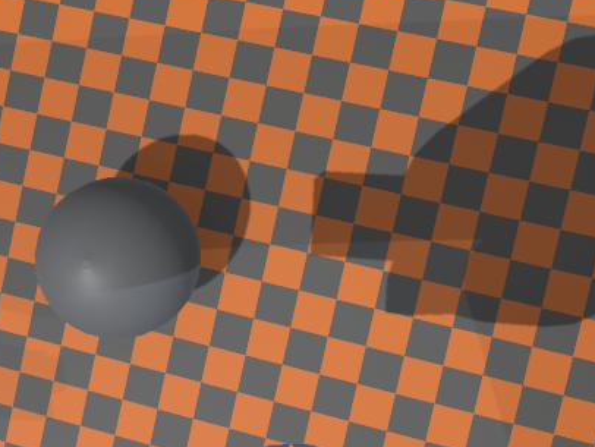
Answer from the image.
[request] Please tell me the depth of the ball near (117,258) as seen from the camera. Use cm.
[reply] 15.1 cm
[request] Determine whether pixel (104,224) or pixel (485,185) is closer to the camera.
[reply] pixel (104,224)
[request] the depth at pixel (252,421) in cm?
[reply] 18.8 cm
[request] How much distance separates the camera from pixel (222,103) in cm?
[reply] 18.6 cm
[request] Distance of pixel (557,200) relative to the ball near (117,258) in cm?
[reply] 11.0 cm
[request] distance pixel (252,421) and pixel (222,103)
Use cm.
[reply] 8.7 cm
